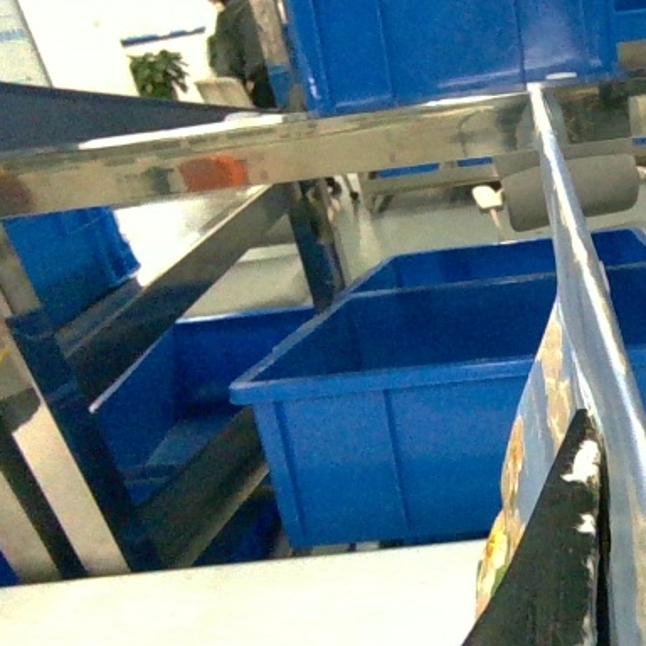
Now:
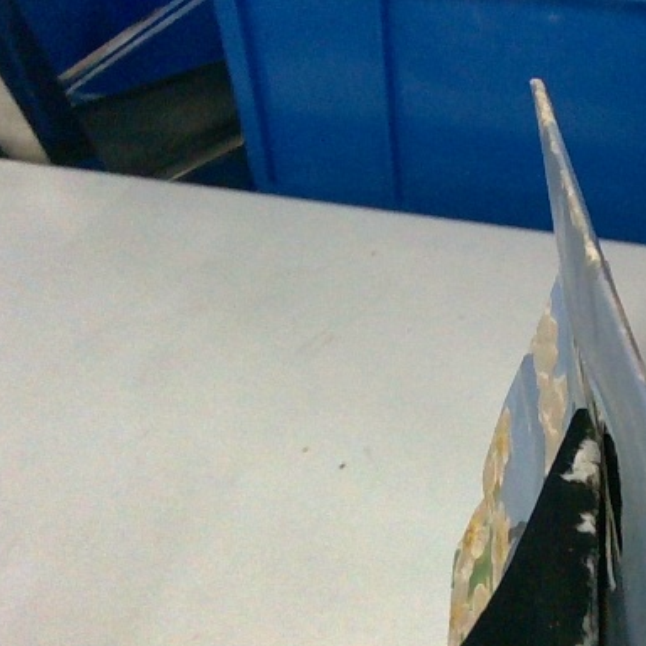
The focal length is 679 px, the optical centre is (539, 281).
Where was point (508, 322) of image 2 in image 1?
hidden
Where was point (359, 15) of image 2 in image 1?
[368, 407]
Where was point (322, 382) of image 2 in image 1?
out of view
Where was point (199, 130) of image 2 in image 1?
[207, 492]
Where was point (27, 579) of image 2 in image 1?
out of view
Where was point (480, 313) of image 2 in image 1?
hidden
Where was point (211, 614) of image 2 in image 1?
out of view
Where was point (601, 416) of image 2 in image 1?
on the gripper
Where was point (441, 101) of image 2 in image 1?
[432, 449]
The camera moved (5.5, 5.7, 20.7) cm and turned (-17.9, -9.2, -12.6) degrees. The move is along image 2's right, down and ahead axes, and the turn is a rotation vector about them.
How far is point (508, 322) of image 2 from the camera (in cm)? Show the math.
In image 1: hidden, so can't triangulate
Depth ≈ 33.1 cm
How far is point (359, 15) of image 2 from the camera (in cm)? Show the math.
In image 1: (368, 407)
Lens distortion: small
Corrected for the turn = (368, 407) rotated by (17.9, 9.2, 12.6) degrees = (481, 166)
Shift in y = 166 − 15 = 151 px
Pixels from centre = 166 − 281 = -115 px
Depth = (focal length × move down − pixels from centre × move ahead) ÷ shift = (679 × 5.7 − (-115) × 20.7) ÷ 151 = (3870.3 − (-2380.5)) ÷ 151 = 6250.8 ÷ 151 = 41.4 cm
